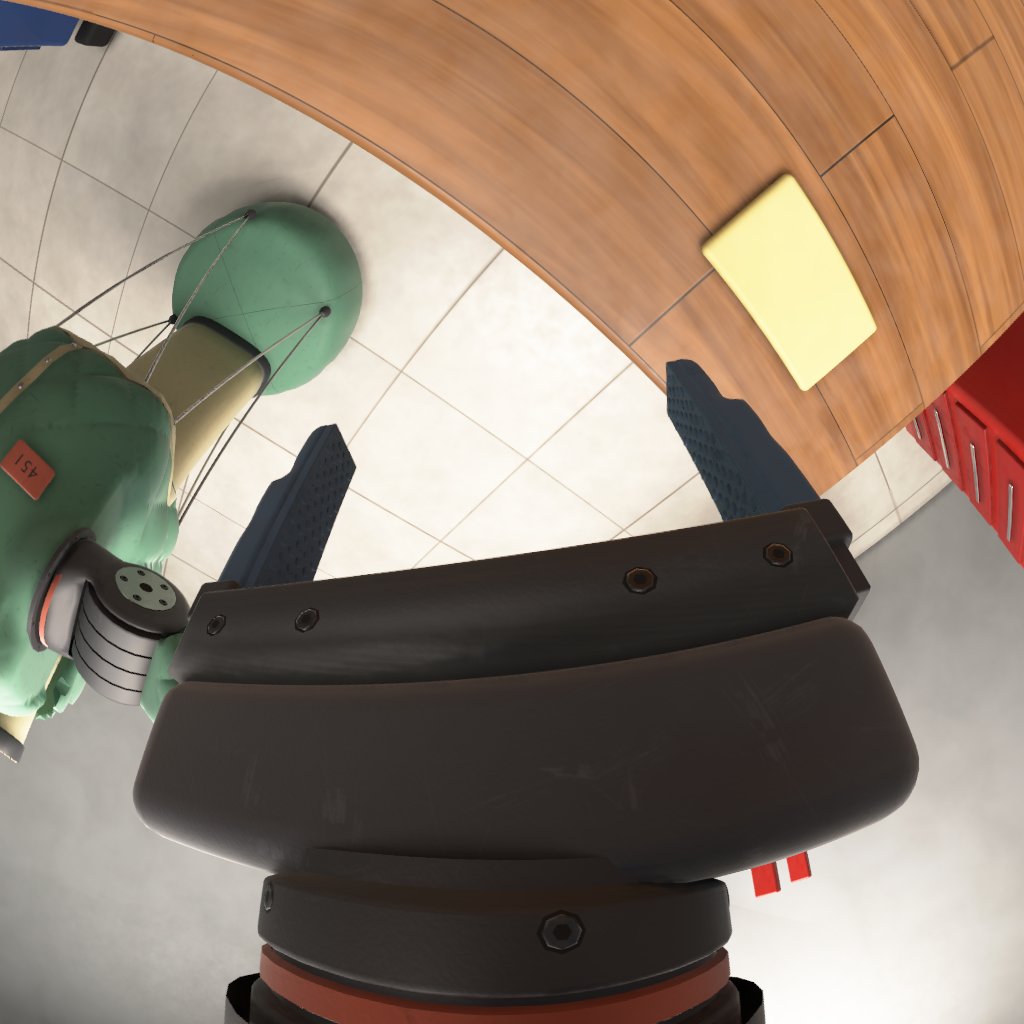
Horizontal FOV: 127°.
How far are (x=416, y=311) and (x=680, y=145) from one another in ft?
3.35

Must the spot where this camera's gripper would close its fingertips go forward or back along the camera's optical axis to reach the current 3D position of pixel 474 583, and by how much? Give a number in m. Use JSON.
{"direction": "back", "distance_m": 0.083}

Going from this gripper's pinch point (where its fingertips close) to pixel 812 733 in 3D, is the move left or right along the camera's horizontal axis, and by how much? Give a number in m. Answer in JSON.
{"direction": "right", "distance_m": 0.036}

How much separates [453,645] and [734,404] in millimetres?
95

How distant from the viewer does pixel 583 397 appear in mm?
1364

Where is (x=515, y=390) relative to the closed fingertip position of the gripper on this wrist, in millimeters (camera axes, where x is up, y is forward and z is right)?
(331, 1199, 14)

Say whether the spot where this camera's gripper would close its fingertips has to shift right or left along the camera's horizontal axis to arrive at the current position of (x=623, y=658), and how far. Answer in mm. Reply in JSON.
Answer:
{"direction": "right", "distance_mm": 18}

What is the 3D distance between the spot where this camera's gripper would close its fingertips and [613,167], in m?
0.30

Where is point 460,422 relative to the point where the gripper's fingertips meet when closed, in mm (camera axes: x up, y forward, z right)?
(248, 1270, -157)

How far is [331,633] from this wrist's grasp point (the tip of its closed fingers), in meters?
0.10

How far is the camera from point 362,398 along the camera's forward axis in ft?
4.44

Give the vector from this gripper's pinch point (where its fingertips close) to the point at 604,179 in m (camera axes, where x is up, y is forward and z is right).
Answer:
(0.236, 0.151, 0.079)

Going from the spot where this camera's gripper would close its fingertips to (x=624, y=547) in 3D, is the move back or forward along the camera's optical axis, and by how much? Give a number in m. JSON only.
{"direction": "back", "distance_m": 0.084}

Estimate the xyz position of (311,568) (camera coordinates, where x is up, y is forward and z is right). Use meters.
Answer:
(-0.016, 0.121, -0.057)

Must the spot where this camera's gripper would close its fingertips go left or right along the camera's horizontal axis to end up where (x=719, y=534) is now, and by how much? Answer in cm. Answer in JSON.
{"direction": "right", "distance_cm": 3.4}

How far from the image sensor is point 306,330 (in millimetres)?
984

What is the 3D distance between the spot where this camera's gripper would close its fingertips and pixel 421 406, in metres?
1.29

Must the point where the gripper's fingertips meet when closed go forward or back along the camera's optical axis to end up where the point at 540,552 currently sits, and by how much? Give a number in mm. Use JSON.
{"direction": "back", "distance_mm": 81}

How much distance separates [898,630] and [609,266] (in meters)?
2.19

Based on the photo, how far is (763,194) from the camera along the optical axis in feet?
0.94
